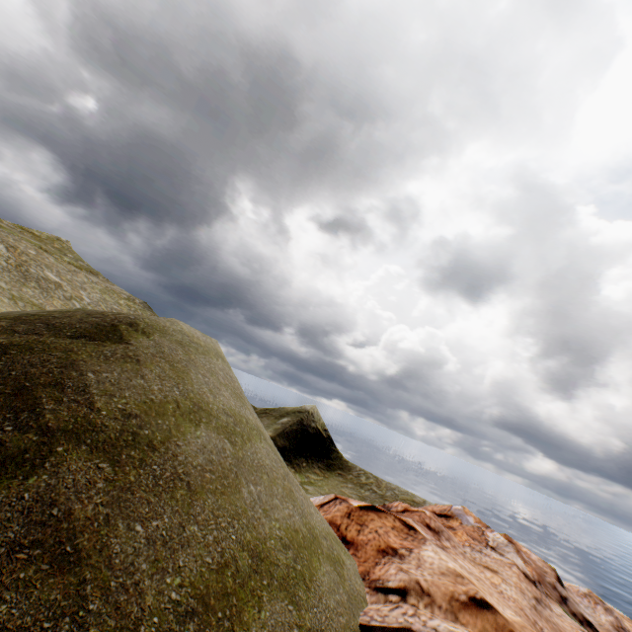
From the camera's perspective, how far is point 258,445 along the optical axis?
9.45 m

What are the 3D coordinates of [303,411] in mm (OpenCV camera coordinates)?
(-1181, 9118, 30234)

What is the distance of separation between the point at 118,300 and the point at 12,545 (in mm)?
42166

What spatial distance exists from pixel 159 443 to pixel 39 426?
1981 mm

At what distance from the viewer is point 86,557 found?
433cm

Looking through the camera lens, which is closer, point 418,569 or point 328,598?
point 328,598

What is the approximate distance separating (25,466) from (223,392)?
17.7ft

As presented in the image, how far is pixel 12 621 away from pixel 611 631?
35.8 m

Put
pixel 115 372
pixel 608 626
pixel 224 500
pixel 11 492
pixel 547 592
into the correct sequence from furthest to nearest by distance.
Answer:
pixel 608 626 → pixel 547 592 → pixel 115 372 → pixel 224 500 → pixel 11 492

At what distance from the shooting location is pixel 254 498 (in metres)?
7.43

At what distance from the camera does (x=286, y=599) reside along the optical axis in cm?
627

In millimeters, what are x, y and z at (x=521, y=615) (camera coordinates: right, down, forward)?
(8012, 11663, 12297)

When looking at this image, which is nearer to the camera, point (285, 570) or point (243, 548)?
point (243, 548)

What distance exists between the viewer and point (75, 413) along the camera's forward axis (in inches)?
230

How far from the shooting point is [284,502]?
859 centimetres

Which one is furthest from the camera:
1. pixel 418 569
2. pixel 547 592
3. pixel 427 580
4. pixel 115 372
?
pixel 547 592

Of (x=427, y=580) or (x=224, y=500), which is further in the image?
(x=427, y=580)

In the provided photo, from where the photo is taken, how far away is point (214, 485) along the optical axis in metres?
6.66

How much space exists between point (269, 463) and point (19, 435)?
5.93m

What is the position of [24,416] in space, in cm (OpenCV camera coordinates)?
(-500, 172, 542)

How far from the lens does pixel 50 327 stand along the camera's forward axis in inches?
319

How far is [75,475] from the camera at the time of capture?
501 cm

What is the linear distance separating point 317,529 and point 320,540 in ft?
1.19
